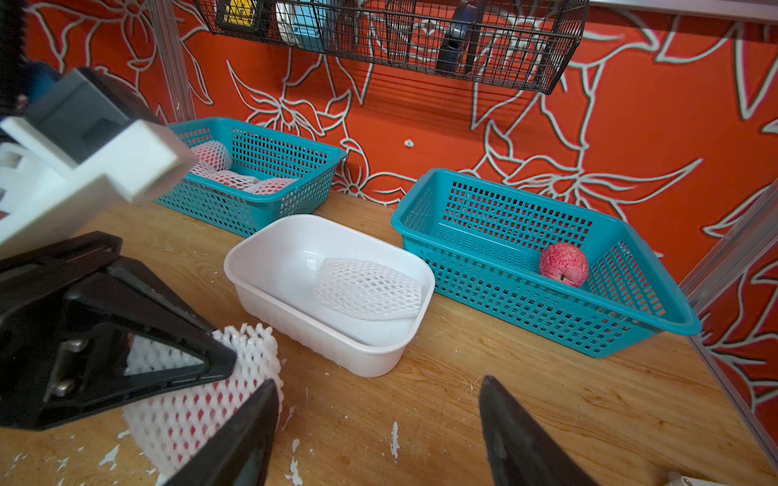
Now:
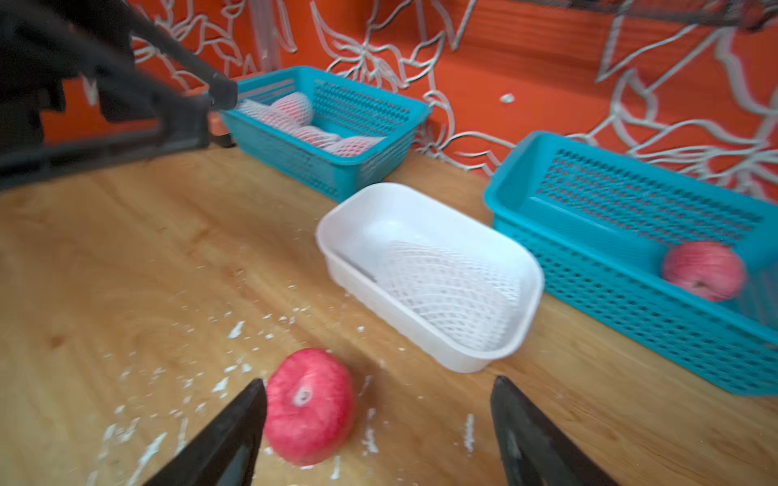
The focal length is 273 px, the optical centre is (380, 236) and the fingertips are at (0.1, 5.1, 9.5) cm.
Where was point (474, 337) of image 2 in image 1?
[381, 335]
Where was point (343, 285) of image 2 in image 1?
[255, 314]
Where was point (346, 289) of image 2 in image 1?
[258, 318]
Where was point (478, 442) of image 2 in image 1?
[403, 447]
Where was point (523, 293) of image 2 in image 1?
[423, 294]
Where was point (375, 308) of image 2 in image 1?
[289, 331]
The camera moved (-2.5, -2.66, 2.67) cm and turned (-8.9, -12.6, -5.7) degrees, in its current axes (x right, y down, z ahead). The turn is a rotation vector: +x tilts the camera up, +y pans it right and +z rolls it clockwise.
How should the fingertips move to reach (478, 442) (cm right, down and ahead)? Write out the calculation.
Match in image 1: (403, 447)
Lens distortion: small
Without the rotation = (403, 447) rotated by (8.9, 12.6, 5.7) degrees = (442, 396)
Shift in y = 396 - 442 = -46 px
Pixels from centre = 396 - 236 = 160 px
Depth = (focal length · move down - pixels from centre · move ahead) / shift = (273 · (-2.66) - 160 · 2.67) / (-46) = (-726.18 - 427.2) / (-46) = -1153.38 / (-46) = 25.1 cm
Right of the camera ≈ 9.0 cm
Down from the camera ≈ 17.8 cm
Offset = (right, down, depth) - fingertips = (9.0, 17.8, 25.1) - (0.1, 5.1, 9.5) = (8.9, 12.7, 15.6) cm
Between the fingers? no
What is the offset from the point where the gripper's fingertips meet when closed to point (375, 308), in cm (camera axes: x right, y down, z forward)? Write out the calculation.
Match in image 1: (289, 331)
Lens distortion: small, but non-square pixels can throw off triangulation
Depth ≈ 31.3 cm
Right of the camera ≈ -0.6 cm
Down from the camera ≈ 7.7 cm
Offset = (right, down, depth) - fingertips = (-0.6, 7.7, 31.3) - (0.1, 5.1, 9.5) = (-0.7, 2.6, 21.8) cm
Between the fingers? no
